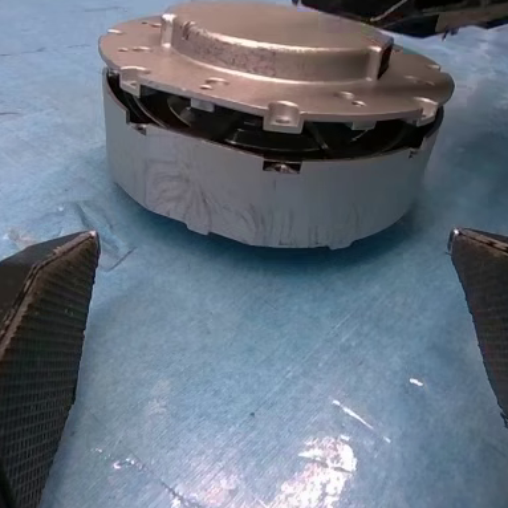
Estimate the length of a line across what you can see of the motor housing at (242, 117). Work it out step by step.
Physical span: about 7.8 cm
Edges: (102, 86), (428, 160)
Span in the image = sqrt((428 - 102)^2 + (160 - 86)^2) = 334 px
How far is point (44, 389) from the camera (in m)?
0.077
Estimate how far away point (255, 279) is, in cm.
12.4
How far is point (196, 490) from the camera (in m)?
0.083
